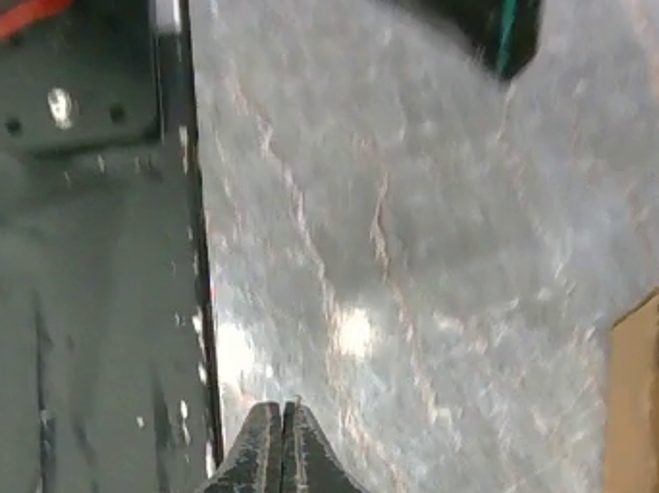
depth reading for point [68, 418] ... 257 mm
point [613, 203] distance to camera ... 288 mm
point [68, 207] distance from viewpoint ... 284 mm
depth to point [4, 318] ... 268 mm
